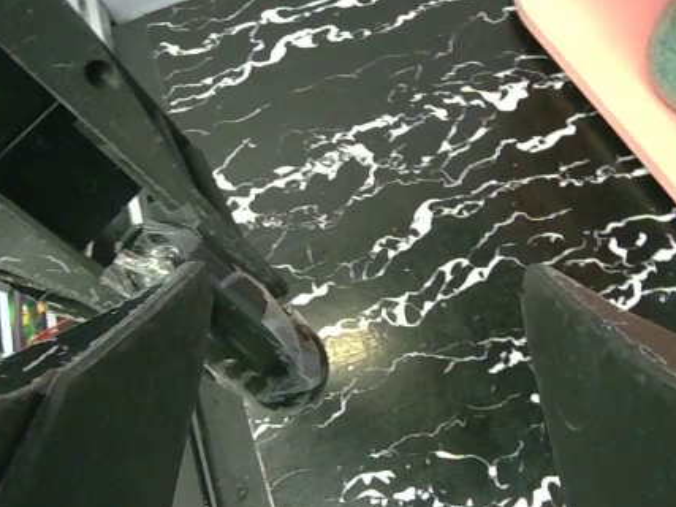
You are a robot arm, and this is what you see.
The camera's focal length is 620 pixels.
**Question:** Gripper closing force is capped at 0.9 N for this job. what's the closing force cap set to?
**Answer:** 0.9 N

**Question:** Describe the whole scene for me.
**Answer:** The camera looks down at a glossy black surface with white marble-like veins. Dark gripper parts fill the left side and lower right, with some clear tape or plastic wrapped around a black rounded part on the left. A pink item with a grey-green rounded object on it is cut off at the top right.

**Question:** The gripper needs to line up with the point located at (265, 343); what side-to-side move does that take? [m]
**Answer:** 0.024 meters to the left

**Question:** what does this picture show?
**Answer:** A wrist-camera view of dark gripper parts over a black and white marble-patterned surface, with part of a pink item in the top right corner.

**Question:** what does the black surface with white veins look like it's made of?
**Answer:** Marble, or a marble-look finish

